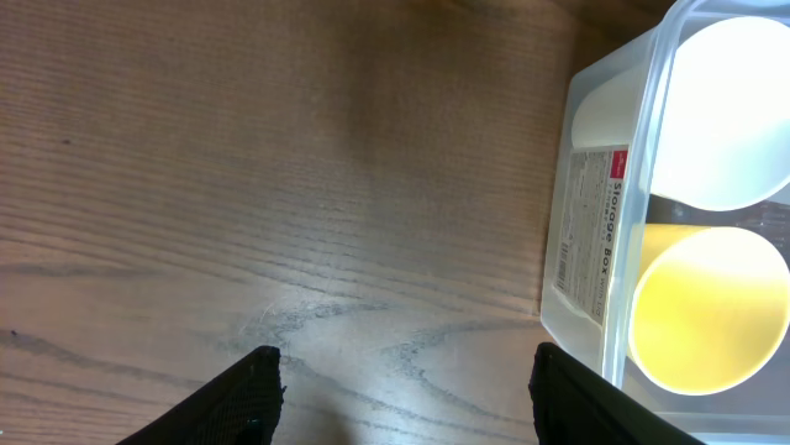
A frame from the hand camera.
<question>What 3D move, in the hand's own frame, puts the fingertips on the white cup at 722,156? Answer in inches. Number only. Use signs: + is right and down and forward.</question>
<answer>5.7, -0.8, 4.0</answer>
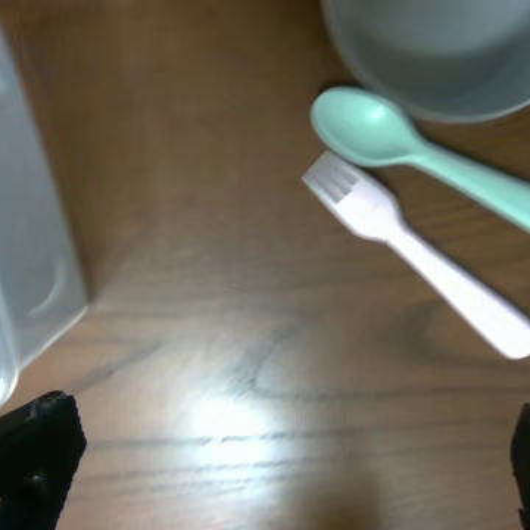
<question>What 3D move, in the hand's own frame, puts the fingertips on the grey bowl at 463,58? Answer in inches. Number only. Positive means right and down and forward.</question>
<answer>3.4, -2.6, 7.6</answer>
